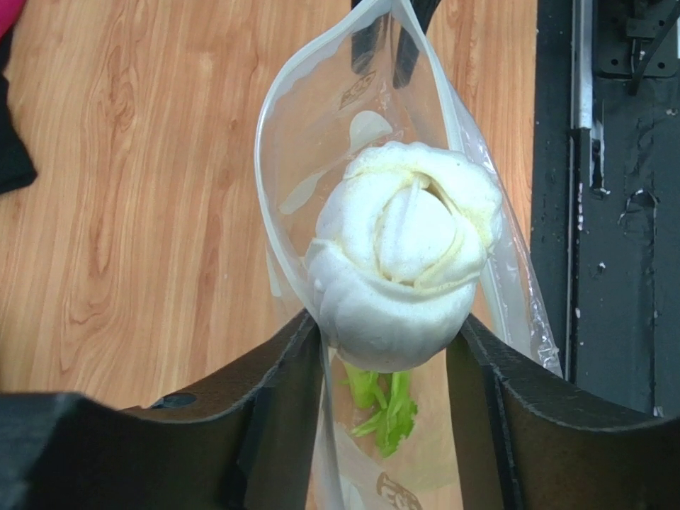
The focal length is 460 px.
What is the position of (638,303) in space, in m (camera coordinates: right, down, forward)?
(0.241, 0.039, 0.346)

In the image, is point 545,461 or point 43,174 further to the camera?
point 43,174

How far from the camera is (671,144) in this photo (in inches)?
14.22

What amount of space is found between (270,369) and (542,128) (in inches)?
15.16

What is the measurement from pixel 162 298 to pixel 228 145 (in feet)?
0.463

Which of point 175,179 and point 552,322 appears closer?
point 552,322

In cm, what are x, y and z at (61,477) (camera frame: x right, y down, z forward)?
(-2.1, 1.7, 3.6)

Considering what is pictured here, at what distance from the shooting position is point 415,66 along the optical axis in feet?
0.542

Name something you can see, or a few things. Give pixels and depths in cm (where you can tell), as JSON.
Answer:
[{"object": "bag", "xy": [303, 138]}, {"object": "stalk", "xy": [403, 256], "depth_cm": 10.5}]

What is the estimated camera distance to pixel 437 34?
407 millimetres

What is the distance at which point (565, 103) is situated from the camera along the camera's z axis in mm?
397

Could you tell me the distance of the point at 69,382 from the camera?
39.5 cm

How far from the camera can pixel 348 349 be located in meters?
0.117

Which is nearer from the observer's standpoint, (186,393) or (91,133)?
(186,393)

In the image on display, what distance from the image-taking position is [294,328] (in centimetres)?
12.1

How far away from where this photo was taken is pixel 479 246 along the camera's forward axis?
109 millimetres

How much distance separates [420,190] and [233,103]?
347 mm

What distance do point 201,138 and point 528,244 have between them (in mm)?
296
